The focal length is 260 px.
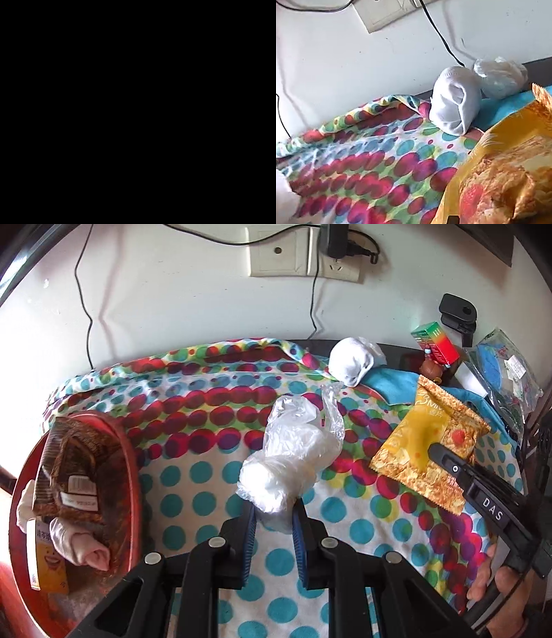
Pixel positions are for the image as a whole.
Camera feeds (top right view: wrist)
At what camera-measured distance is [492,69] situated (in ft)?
0.744

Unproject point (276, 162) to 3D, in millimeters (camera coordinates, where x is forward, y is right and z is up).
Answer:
(523, -318, -94)

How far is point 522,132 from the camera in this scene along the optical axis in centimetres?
12.6

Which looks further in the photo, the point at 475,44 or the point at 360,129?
the point at 360,129

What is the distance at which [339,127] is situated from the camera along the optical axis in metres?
0.398

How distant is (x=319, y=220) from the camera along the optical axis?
0.898 feet

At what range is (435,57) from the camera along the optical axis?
369mm

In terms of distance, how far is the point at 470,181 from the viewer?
0.098 meters

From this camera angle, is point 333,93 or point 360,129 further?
point 333,93

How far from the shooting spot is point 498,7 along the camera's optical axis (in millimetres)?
296

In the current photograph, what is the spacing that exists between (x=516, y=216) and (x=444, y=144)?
186mm

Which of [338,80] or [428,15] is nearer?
[428,15]

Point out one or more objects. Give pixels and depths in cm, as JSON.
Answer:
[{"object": "yellow snack bag", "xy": [549, 180], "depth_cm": 6.9}]

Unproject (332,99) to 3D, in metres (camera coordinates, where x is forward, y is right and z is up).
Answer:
(0.483, -0.159, 0.028)

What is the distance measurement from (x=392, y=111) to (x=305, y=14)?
23.1 cm

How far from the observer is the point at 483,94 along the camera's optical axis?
9.22 inches

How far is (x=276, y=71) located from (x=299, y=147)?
0.172m

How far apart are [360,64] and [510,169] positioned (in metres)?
0.368
